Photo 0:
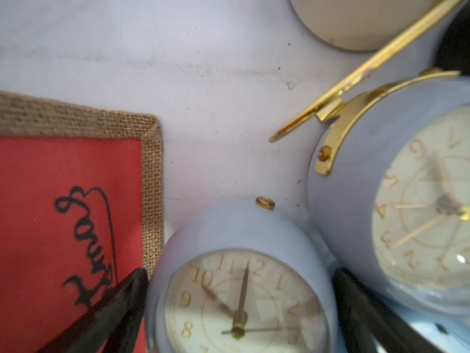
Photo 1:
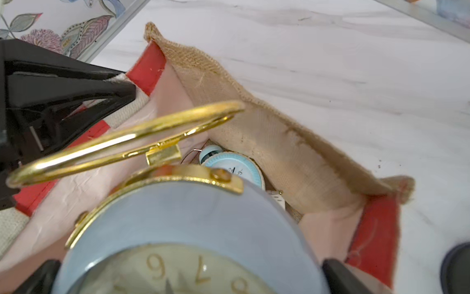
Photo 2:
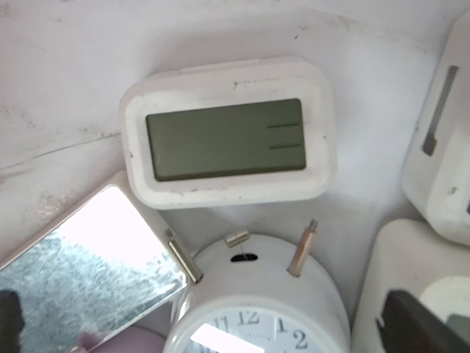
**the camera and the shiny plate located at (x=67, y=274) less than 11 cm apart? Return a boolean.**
false

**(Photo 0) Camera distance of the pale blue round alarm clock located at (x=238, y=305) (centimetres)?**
approx. 8.2 cm

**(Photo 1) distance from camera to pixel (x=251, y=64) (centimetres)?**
approx. 43.6 cm

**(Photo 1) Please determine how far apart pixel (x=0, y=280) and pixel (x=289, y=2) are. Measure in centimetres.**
approx. 49.6 cm

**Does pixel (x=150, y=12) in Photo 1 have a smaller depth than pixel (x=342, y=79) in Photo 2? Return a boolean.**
false

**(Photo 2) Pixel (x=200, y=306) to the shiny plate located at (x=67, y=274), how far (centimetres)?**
approx. 7.0 cm

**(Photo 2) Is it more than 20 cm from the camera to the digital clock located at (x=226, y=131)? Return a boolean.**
false

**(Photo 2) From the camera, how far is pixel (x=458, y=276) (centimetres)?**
approx. 15.4 cm

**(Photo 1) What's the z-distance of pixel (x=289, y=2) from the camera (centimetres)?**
approx. 46.1 cm

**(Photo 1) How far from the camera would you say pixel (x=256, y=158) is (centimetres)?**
approx. 29.9 cm

